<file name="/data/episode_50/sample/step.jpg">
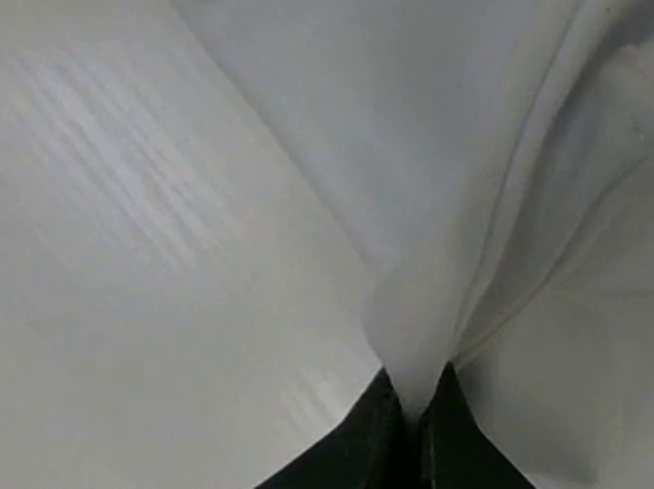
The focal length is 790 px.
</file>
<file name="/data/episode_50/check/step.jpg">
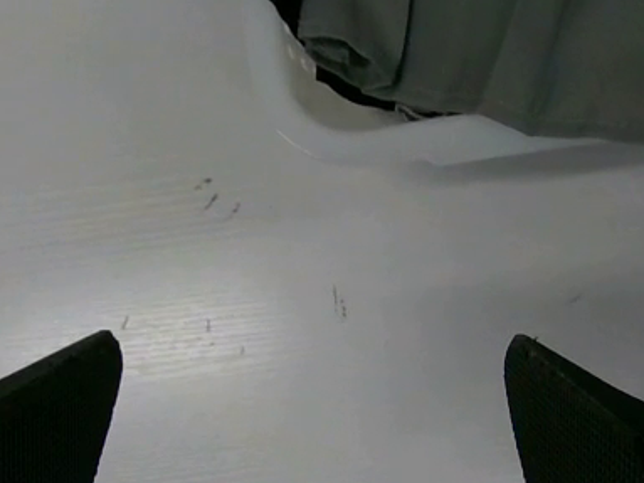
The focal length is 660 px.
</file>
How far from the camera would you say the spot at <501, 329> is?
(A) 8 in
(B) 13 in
(B)
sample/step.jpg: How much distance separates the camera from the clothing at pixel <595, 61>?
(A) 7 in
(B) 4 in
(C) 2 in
(A)
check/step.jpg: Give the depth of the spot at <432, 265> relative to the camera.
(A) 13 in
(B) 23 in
(A)
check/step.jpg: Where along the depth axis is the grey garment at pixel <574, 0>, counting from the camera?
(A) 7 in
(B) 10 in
(B)
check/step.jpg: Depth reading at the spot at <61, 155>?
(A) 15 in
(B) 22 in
(A)
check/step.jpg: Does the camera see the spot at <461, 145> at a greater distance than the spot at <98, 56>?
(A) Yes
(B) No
(B)
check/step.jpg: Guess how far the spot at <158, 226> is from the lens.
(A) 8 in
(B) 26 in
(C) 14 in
(C)
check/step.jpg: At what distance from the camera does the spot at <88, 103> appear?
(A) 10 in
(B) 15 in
(B)
